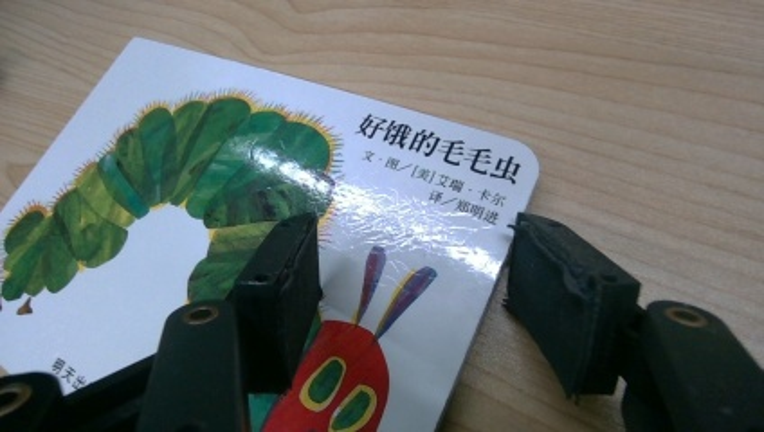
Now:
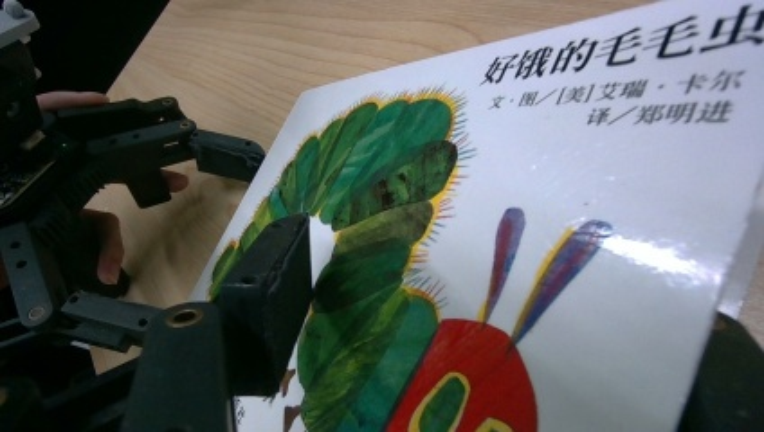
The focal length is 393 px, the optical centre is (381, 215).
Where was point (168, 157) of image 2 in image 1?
out of view
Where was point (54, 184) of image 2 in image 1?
out of view
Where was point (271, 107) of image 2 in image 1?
[67, 57]
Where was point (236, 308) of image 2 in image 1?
on the gripper
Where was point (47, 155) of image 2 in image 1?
out of view
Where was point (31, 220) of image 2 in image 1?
out of view
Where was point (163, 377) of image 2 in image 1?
on the gripper
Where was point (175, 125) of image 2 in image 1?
out of view
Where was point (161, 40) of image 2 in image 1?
out of view
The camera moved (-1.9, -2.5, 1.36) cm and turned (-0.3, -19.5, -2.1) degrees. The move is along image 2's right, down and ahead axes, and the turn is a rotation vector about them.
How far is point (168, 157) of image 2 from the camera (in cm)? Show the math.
Same point in image 1: out of view, so can't triangulate
Depth: about 20.5 cm
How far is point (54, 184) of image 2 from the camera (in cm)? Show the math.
Same point in image 1: out of view, so can't triangulate
Depth: about 17.6 cm
